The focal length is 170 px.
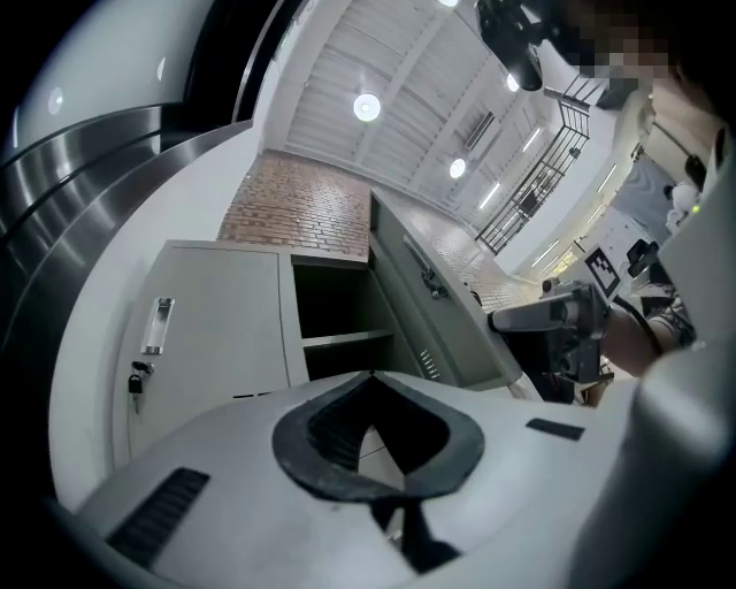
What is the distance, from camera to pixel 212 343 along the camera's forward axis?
21.2 cm

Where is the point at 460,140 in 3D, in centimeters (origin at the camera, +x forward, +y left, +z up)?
(351.5, -245.3, 410.2)

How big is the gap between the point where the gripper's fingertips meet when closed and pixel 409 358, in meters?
0.300

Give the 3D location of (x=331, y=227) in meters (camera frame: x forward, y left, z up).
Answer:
(1.415, 0.327, 0.551)

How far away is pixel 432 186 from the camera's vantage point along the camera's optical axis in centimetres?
438.0

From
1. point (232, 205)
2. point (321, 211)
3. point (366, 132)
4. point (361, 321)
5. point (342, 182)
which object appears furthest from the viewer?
point (366, 132)

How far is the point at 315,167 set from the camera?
250.0 centimetres

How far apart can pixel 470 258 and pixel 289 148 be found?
402.3 centimetres

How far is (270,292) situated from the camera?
1.064ft

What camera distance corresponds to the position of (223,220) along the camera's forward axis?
0.897 meters

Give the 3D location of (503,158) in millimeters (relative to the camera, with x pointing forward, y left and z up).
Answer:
(3850, -4184, 4213)

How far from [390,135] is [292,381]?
4.804 m

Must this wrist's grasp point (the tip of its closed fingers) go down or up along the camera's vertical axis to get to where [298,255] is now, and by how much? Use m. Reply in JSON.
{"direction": "up", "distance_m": 0.147}

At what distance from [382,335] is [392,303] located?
0.287ft

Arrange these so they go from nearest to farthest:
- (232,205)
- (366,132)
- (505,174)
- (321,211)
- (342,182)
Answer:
(232,205) < (321,211) < (342,182) < (366,132) < (505,174)

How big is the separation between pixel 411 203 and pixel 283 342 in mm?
4023

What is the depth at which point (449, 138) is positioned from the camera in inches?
136.09

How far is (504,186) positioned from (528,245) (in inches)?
99.39

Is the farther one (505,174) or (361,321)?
(505,174)

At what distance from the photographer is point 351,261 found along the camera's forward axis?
1.714 feet

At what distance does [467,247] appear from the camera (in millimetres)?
3261

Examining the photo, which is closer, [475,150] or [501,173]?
[475,150]

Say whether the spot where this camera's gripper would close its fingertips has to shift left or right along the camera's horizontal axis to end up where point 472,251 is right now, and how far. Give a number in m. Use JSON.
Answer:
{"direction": "right", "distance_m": 2.113}

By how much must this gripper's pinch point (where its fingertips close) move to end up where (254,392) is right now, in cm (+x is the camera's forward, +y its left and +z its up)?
(9.3, 17.5, -9.3)

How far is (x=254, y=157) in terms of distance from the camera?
1.750 meters

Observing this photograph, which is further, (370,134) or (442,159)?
(442,159)

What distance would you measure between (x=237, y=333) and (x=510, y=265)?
5090 mm
